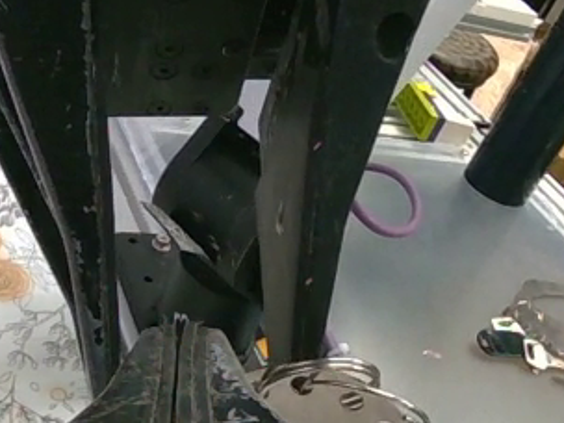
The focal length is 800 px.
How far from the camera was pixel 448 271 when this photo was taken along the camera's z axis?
2.278ft

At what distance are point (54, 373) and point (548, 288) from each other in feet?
1.525

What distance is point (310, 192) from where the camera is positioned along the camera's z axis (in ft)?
0.496

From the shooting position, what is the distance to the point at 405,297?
0.638m

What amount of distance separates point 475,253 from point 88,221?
636 mm

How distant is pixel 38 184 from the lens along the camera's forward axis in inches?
7.06

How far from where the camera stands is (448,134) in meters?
0.925

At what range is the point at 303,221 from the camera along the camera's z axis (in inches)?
6.04

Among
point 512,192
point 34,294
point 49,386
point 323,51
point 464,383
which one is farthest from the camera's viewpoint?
point 512,192

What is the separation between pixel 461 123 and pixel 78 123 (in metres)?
0.828

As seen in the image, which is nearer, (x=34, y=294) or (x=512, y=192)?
(x=34, y=294)

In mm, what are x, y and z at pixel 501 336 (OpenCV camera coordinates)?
(166, 97, 626)

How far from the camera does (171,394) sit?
10.6 centimetres

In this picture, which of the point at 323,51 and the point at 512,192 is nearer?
the point at 323,51

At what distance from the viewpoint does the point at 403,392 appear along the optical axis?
1.783 ft

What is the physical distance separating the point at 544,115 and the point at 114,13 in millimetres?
705

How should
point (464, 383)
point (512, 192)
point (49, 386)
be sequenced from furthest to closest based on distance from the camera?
point (512, 192)
point (464, 383)
point (49, 386)

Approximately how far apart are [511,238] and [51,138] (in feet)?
2.310

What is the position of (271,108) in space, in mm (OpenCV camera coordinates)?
(-3, -22, 175)

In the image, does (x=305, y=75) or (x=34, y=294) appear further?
(x=34, y=294)

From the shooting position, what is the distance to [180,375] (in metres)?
0.113

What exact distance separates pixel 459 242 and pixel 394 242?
78 millimetres

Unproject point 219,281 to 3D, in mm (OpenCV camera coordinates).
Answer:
(-36, 39, 443)
